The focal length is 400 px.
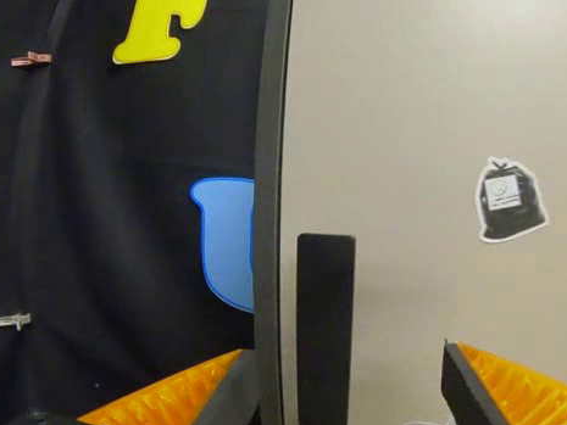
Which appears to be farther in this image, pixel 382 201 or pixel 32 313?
pixel 32 313

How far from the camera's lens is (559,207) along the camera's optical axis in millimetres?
183

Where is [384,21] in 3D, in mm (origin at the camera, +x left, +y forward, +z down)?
(-59, 206, -133)

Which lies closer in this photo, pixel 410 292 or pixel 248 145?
pixel 410 292

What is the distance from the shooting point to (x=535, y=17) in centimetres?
17.5

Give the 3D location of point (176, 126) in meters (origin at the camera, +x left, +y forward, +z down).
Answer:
(0.172, 0.581, -0.149)

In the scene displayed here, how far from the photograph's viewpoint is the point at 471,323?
0.203 meters

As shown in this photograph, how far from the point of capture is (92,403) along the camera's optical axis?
784 mm

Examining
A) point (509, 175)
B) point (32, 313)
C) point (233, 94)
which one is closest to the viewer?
point (509, 175)

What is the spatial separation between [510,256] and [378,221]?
0.081 m

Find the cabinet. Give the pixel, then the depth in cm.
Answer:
(537,93), 18.1 cm

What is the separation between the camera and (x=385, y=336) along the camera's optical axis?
0.218 metres

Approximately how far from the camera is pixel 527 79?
182 millimetres

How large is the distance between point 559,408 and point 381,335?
146mm

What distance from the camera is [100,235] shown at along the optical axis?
26.26 inches

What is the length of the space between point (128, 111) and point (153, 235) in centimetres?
24.6

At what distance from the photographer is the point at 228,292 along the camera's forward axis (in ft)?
1.918

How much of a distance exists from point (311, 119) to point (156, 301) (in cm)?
54.9
